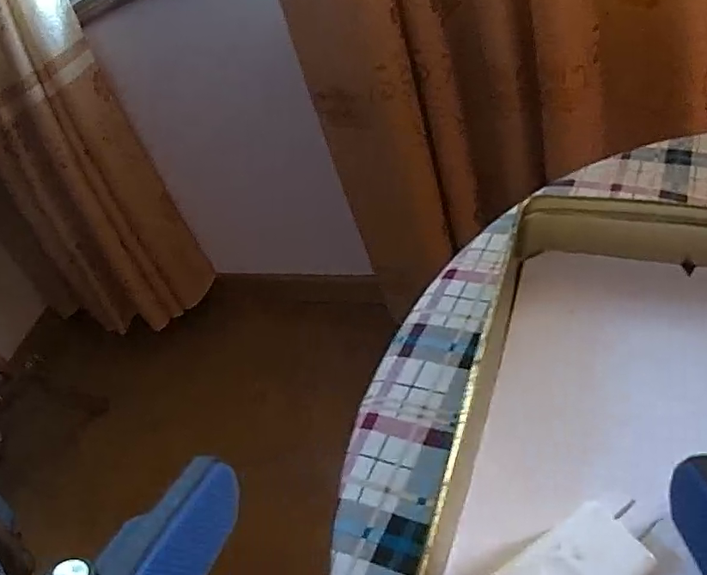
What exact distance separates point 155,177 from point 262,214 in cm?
28.4

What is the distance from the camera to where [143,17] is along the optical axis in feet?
2.862

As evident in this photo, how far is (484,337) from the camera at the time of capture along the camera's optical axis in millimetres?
198

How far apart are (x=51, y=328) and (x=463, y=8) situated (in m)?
1.591

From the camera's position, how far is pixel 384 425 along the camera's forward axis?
0.245 metres

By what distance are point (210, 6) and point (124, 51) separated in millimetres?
256

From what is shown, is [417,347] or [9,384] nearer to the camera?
[417,347]

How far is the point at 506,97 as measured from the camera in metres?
0.632

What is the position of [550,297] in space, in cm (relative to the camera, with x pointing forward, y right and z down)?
(25.9, 10.1, 0.5)

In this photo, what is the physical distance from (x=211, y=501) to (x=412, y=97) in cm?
65.7

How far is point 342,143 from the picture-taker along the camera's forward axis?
0.761 m

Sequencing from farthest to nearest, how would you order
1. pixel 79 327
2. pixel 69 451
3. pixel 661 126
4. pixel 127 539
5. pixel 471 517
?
1. pixel 79 327
2. pixel 69 451
3. pixel 661 126
4. pixel 471 517
5. pixel 127 539

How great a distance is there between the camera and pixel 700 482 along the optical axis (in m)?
0.079

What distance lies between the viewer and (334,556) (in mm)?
204

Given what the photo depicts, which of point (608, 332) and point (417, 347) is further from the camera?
point (417, 347)

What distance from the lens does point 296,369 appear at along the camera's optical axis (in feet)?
3.669

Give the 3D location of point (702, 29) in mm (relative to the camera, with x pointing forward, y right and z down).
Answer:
(460, 390, -314)

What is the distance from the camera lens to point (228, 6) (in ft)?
2.645

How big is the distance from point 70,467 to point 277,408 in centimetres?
59.8

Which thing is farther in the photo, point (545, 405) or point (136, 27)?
point (136, 27)

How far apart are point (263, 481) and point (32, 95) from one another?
90.7 centimetres

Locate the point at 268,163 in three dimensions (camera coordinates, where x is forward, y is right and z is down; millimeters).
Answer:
(1039, -177, -248)

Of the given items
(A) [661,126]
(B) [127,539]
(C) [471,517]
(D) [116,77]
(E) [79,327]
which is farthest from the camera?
(E) [79,327]
